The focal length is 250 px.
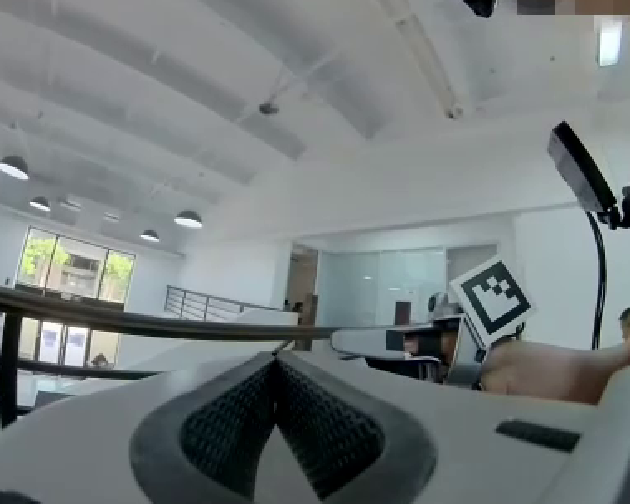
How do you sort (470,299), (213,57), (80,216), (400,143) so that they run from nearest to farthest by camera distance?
(470,299), (213,57), (400,143), (80,216)

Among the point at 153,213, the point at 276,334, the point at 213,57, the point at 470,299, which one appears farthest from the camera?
the point at 153,213

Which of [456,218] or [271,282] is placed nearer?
[456,218]

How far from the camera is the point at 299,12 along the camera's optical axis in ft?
5.725

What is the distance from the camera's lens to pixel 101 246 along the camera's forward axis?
5.083 metres

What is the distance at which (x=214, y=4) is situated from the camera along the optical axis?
1.495 meters

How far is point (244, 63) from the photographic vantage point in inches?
95.51

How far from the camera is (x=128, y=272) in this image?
18.271 ft

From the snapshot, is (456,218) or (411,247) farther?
(411,247)

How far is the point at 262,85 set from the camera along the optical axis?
9.121ft

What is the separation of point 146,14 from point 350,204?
3436 millimetres

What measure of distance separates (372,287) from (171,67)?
5.048 meters

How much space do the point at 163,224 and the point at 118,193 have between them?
1.469 metres

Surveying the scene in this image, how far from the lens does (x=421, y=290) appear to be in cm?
449.5

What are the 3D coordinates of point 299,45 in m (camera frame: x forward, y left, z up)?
(2.115, 0.103, 2.152)

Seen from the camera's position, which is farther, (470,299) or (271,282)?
(271,282)

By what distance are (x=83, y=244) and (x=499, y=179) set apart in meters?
8.305

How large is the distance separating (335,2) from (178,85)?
223.9 cm

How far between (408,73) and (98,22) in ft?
12.043

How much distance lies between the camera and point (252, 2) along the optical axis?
161.9 cm

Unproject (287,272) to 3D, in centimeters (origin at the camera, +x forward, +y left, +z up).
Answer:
(471.4, 51.0, -39.7)

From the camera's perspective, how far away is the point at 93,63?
2.021 m

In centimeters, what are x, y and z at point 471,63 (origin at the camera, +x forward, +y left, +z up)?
(198.1, -167.7, 184.9)
